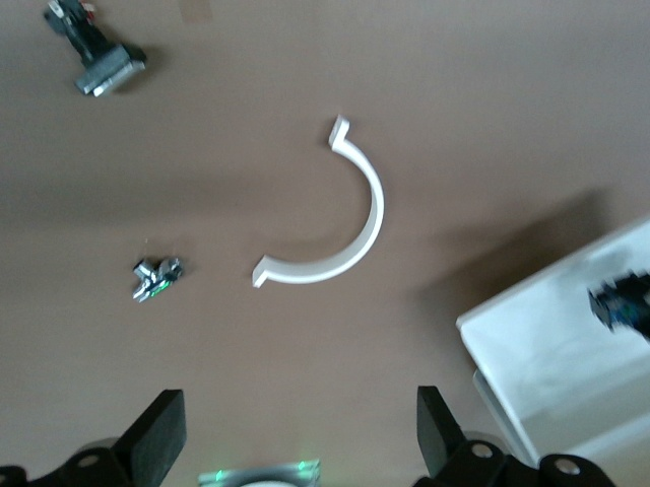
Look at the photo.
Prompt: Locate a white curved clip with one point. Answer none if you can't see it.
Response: x=377, y=208

